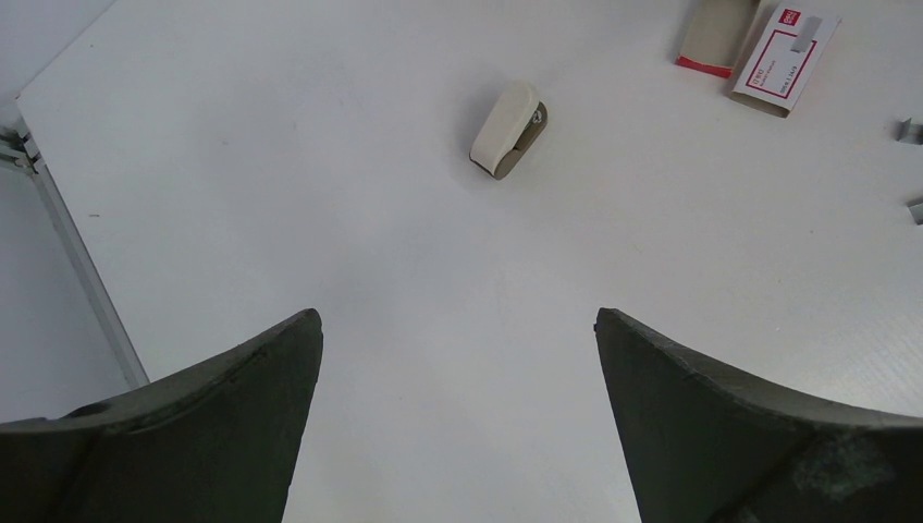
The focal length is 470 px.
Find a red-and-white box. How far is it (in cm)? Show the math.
Location: (779, 65)
Endpoints: (758, 42), (811, 71)
Apparent size = √((811 − 758)² + (71 − 42)²) = 60 px
Physical size ≈ 3.7 cm
Distance from the camera = focal length × physical size / apparent size = 470 × 3.7 / 60 = 29.0 cm
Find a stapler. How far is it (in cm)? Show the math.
Location: (517, 120)
Endpoints: (480, 165), (537, 92)
Apparent size = √((537 − 480)² + (165 − 92)²) = 93 px
Physical size ≈ 6.2 cm
Distance from the camera = focal length × physical size / apparent size = 470 × 6.2 / 93 = 31.3 cm
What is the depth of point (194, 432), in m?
0.078
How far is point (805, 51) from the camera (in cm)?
30.1
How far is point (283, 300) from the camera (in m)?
0.388
